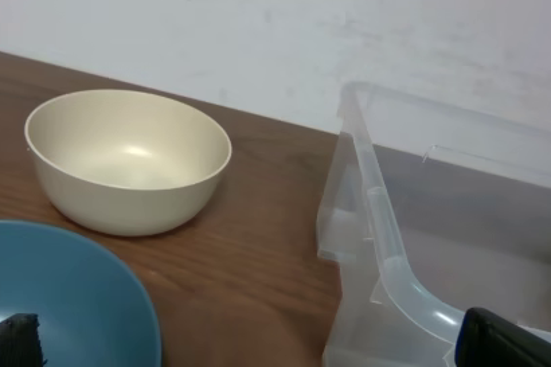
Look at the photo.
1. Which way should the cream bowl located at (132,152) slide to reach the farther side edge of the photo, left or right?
Right
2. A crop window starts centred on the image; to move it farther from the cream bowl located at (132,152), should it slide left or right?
Right
